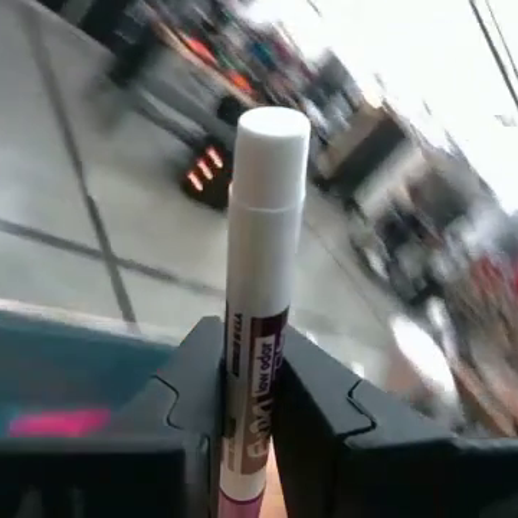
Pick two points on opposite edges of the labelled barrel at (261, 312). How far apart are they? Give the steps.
Physical size ~ 1.0 cm
Endpoints: (226, 310), (287, 315)
Size in the image = sqrt((287 - 226)**2 + (315 - 310)**2) = 61 px
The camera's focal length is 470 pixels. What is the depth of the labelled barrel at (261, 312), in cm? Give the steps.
Distance from the camera = focal length * physical size / size in the image = 470 * 1.0 / 61 = 7.7 cm
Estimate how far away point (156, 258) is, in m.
2.688
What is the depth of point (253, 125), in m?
0.064
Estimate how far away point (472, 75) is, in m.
3.797
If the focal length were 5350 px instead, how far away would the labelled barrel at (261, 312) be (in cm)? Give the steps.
Distance from the camera = focal length * physical size / size in the image = 5350 * 1.0 / 61 = 87.7 cm
